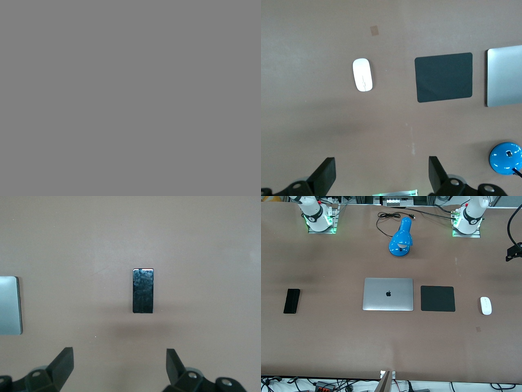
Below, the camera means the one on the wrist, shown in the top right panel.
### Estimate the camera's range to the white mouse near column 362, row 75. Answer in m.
0.544

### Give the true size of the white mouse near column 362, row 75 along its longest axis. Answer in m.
0.114

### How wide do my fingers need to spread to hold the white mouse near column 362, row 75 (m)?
0.061

